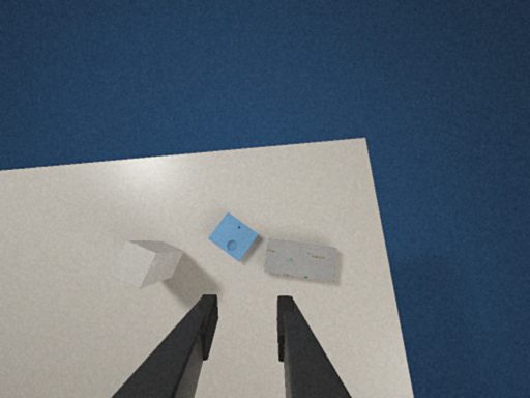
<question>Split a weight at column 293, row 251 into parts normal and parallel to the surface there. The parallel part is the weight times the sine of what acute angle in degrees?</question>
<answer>Approximately 0 degrees</answer>
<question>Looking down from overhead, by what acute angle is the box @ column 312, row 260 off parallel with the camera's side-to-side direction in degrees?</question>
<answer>Approximately 8 degrees</answer>
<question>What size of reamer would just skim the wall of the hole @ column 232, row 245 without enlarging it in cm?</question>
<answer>Approximately 2 cm</answer>
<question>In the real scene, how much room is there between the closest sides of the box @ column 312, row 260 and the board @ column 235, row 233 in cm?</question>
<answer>Approximately 2 cm</answer>
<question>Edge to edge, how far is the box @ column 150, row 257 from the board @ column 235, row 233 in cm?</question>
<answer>Approximately 5 cm</answer>
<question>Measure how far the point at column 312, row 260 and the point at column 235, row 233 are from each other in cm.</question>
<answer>Approximately 14 cm</answer>
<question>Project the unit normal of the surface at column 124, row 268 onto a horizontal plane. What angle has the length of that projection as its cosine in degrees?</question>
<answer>Approximately 90 degrees</answer>
